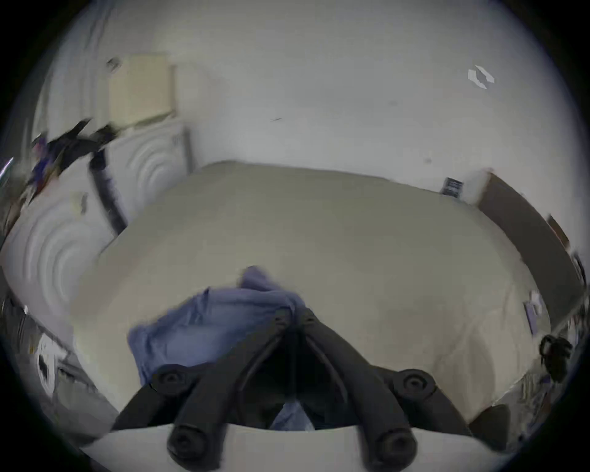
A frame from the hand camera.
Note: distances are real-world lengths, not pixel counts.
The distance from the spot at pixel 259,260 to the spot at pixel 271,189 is 39.0 cm.
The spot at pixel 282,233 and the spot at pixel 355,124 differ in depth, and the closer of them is the spot at pixel 282,233.
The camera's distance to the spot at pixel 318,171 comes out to 93.0 cm.
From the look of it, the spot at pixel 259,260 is 40.8 cm from the camera.
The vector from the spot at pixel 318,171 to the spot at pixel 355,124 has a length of 34.8 cm.
